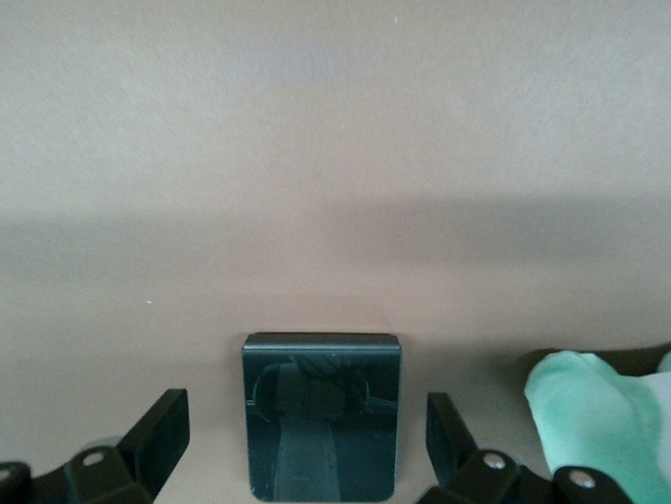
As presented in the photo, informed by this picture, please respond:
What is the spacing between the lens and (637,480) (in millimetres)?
131

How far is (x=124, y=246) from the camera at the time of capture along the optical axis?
0.18 metres

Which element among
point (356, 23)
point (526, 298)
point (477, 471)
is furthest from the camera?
point (526, 298)

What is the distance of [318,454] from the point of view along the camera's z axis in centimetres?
19.3

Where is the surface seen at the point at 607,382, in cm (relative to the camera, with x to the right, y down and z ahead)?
(11.1, 5.3, 16.6)

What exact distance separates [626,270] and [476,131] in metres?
0.10

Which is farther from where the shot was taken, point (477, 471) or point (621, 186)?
point (621, 186)

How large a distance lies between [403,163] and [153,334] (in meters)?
0.14

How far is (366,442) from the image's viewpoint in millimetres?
191

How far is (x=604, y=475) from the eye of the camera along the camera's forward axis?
0.317ft

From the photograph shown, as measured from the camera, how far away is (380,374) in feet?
0.60

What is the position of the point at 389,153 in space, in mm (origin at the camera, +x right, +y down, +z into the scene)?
(22, -43, 175)

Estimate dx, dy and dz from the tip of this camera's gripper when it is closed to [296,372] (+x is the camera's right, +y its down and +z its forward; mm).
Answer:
(-8, -6, 19)

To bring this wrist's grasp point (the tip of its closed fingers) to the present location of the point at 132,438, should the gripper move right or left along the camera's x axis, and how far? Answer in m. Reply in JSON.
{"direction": "left", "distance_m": 0.049}

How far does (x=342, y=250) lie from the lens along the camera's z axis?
0.604 ft

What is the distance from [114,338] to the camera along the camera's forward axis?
0.19 meters

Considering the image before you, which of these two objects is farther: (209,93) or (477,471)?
(209,93)

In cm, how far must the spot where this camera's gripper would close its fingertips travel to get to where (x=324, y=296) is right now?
4.7

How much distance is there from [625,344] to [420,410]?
0.10m

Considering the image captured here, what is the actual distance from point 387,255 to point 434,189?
0.117 feet

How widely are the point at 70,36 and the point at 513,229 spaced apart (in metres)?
0.20

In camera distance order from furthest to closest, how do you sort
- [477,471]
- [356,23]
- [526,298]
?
[526,298] > [356,23] > [477,471]

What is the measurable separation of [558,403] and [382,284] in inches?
3.54

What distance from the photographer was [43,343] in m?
0.20

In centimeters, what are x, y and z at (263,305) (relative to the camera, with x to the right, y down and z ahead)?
(-3.5, 2.4, 19.0)

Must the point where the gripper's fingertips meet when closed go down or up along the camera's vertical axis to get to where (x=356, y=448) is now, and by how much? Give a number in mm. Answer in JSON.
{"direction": "down", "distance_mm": 33}

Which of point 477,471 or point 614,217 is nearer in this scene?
point 477,471
